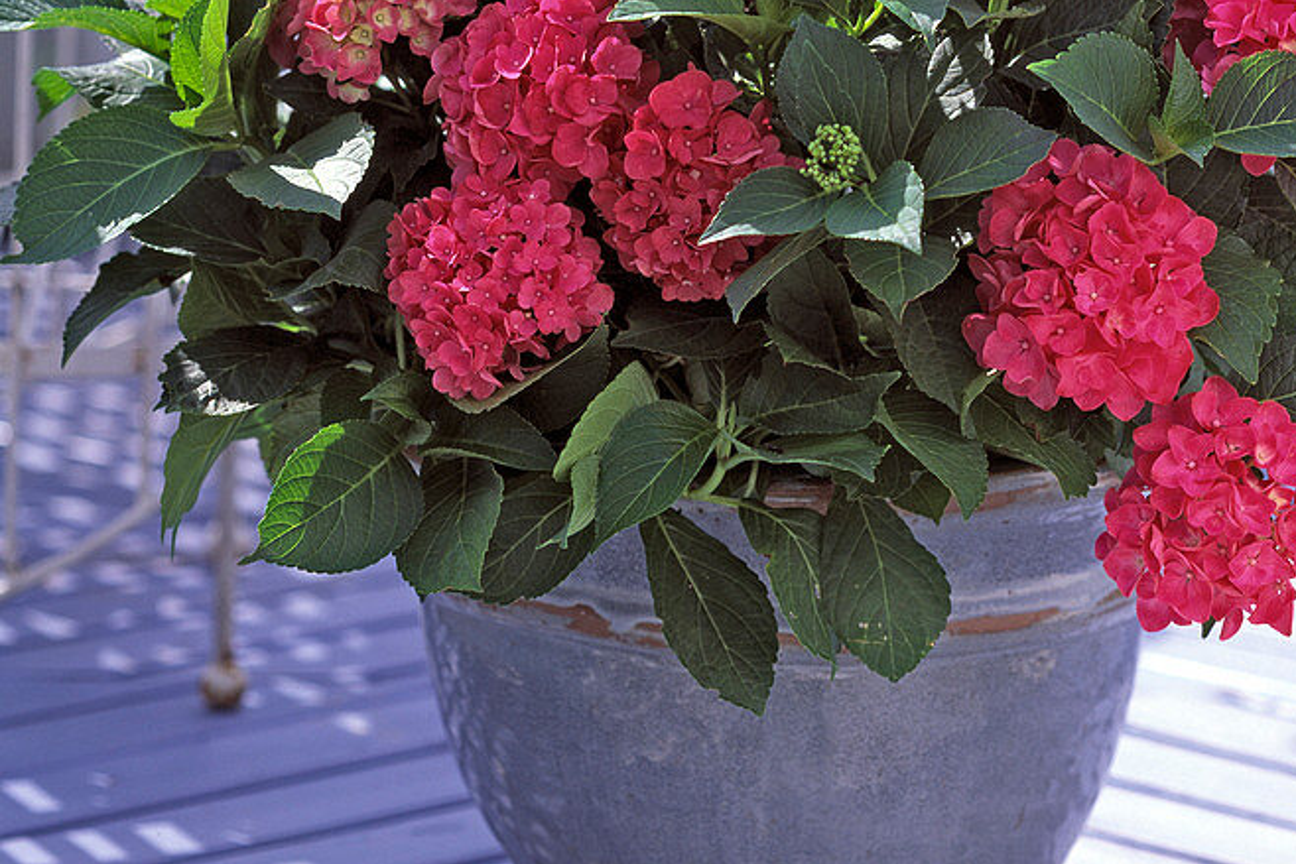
Input: How far into the scene is the spot at pixel x=436, y=357, counting from the camera? In metres, please.
Output: Roughly 1.87 metres.
Input: Say the depth of the serrated leaf @ x=712, y=611. In metres, please.
Output: Roughly 1.92 metres from the viewpoint.
Input: Need depth of the gray ceramic pot from the camera. In metres, please.
Output: The depth is 2.02 metres.
